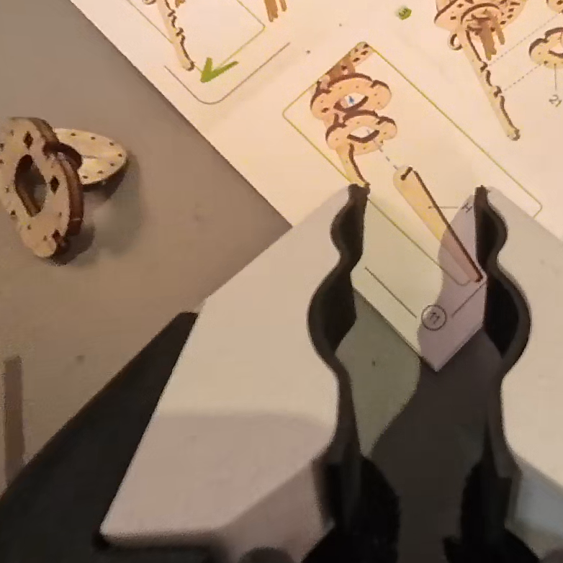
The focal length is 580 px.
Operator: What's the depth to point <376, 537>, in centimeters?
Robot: It's about 13.7 centimeters away.
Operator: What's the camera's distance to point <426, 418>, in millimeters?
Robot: Roughly 139 millimeters from the viewpoint.
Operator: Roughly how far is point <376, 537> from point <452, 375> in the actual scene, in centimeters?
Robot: 4.1 centimeters
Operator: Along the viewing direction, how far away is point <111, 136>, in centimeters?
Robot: 17.7 centimeters, roughly.
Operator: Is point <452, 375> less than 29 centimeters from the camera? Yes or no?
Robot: Yes.
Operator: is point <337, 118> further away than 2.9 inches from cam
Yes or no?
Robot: Yes.
